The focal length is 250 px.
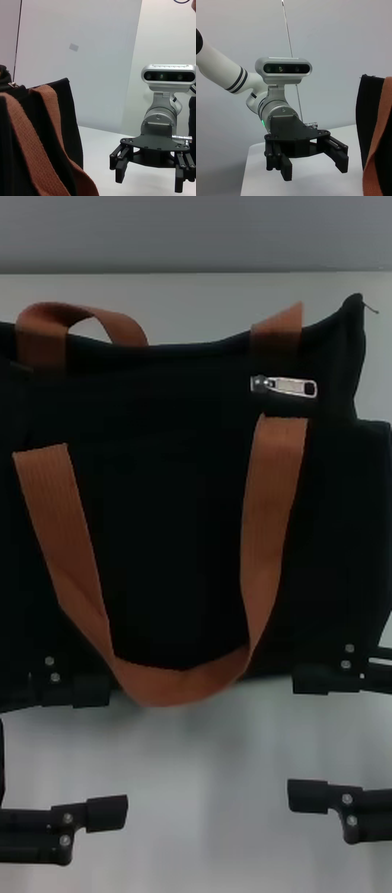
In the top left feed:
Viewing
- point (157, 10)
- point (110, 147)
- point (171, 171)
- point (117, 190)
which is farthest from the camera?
point (157, 10)

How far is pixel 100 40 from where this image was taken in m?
0.819

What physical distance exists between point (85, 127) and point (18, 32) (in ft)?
1.303

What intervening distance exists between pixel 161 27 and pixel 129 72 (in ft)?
3.677

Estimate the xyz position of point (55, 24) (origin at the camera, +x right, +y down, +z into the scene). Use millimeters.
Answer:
(-140, -244, 832)

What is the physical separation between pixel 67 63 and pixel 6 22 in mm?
223

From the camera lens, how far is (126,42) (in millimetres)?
807

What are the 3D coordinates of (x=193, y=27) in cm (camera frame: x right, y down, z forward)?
(67.6, -49.8, 176.5)

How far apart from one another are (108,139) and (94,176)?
266mm

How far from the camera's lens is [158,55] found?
71.88 inches

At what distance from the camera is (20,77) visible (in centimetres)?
87.4

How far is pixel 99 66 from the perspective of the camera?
0.834 m

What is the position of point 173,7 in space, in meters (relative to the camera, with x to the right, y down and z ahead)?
(0.533, -0.640, 1.760)

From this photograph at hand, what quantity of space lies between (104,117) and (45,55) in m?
0.290

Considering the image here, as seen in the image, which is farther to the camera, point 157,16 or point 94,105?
point 157,16

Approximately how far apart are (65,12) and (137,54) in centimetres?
110.9

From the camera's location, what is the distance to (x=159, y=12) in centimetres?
178.0

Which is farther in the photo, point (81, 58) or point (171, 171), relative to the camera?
point (81, 58)

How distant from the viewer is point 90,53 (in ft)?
2.727

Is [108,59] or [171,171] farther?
[108,59]

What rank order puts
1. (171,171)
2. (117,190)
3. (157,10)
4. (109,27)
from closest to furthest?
(117,190) → (171,171) → (109,27) → (157,10)

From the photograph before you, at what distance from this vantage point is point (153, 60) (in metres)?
1.837

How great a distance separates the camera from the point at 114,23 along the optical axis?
802mm
